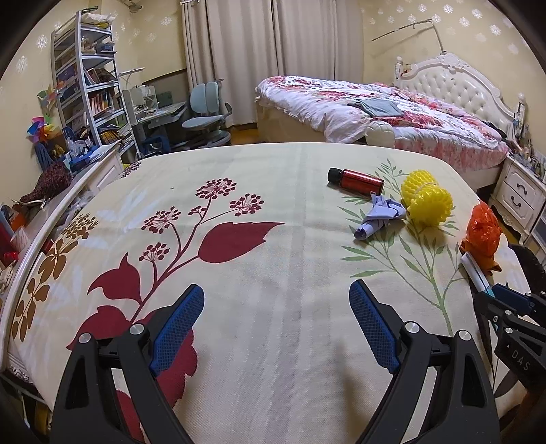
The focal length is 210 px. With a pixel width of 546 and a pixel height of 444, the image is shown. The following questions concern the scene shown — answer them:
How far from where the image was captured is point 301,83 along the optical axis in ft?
5.116

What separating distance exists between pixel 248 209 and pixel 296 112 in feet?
2.896

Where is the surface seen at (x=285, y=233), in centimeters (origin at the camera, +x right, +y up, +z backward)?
(1.1, -0.3, -20.0)

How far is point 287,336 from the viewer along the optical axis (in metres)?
0.128

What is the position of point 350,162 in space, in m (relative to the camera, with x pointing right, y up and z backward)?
(0.122, 0.109, -0.309)

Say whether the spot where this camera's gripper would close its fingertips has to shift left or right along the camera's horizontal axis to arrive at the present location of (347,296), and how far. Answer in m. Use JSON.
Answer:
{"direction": "right", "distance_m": 0.055}

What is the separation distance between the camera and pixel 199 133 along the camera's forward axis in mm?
2329

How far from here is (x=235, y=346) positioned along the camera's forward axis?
0.406 ft

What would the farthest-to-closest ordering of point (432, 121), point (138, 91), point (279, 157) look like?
point (138, 91), point (432, 121), point (279, 157)

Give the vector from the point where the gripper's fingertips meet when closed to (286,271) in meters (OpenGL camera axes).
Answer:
(0.010, 0.001, -0.038)

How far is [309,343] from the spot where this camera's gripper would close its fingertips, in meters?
0.047

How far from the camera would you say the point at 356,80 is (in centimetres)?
241.6

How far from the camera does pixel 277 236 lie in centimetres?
19.8

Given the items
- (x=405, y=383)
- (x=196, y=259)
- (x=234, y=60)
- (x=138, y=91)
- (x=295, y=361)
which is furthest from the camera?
(x=234, y=60)

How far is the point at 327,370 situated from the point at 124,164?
1.912 meters

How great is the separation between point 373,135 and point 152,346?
2.081 ft

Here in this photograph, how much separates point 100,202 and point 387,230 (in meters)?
0.464

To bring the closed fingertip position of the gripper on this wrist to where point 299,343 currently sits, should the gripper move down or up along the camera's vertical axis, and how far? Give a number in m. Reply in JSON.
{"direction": "down", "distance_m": 0.040}

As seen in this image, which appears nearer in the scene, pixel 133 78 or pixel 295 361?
pixel 295 361

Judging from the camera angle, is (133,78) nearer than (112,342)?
No

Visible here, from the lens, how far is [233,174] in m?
0.303

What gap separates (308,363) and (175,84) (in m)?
2.983

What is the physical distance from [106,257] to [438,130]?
1091 mm

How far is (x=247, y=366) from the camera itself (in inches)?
4.46

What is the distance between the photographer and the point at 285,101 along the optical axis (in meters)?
1.033

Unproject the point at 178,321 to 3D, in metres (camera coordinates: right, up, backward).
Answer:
(-0.044, -0.042, -0.083)

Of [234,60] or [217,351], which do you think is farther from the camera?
[234,60]
